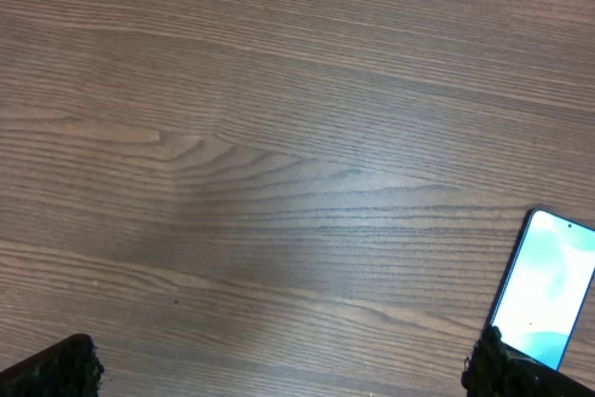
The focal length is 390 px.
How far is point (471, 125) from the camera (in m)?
0.368
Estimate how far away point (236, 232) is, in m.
0.361
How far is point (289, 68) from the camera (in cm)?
36.4
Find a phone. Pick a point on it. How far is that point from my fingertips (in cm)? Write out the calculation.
Where the fingertips would meet: at (286, 357), depth: about 9.5 cm
Phone: at (556, 255), depth: about 36.2 cm
Forward = object depth - fingertip depth = 36.2 - 9.5 = 26.7 cm
Right of the fingertips: about 24.9 cm
Down from the fingertips: about 0.1 cm
Straight-line distance = sqrt(forward^2 + right^2 + down^2) = sqrt(26.7^2 + 24.9^2 + 0.1^2) = 36.5 cm
